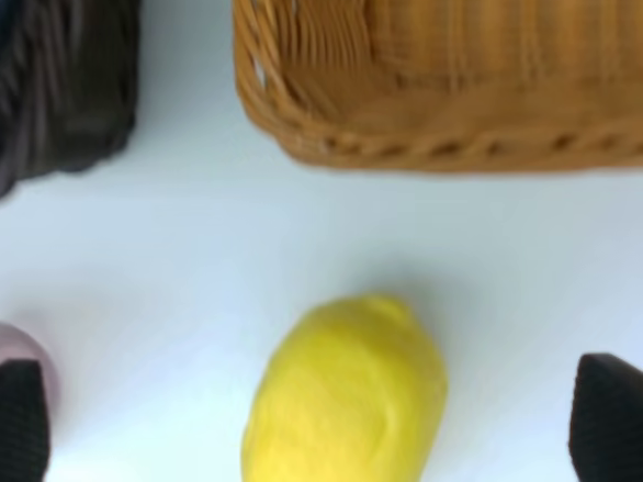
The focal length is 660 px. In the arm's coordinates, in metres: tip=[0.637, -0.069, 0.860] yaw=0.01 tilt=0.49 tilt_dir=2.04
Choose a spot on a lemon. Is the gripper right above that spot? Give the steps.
Lemon: at (347, 394)
Where the gripper would land: (365, 337)
Gap right in the image ≈ -0.004 m
Gap up in the image ≈ -0.015 m
Image right, in the arm's axes = (cos(yaw), sin(yaw)) = (cos(0.01), sin(0.01)) = (1.000, 0.010)
Image up, in the arm's axes = (-sin(yaw), cos(yaw)) = (-0.010, 1.000)
Move = gap right × image right + gap up × image up = -0.004 × (1.000, 0.010) + (-0.015) × (-0.010, 1.000) = (-0.004, -0.015) m
New position = tip + move = (0.637, -0.069) + (-0.004, -0.015) = (0.633, -0.084) m
Distance to move = √((-0.004)² + (-0.015)²) = 0.016 m
Lined up (within 0.02 m)? 0.016 < 0.02, so yes
